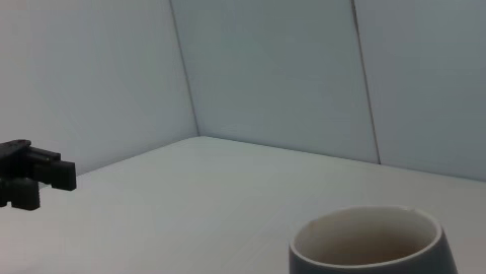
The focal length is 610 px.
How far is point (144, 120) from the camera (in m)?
0.981
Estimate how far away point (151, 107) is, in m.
0.987
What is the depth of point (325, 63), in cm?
73.9
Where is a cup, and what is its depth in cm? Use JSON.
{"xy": [363, 254], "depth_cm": 35.6}
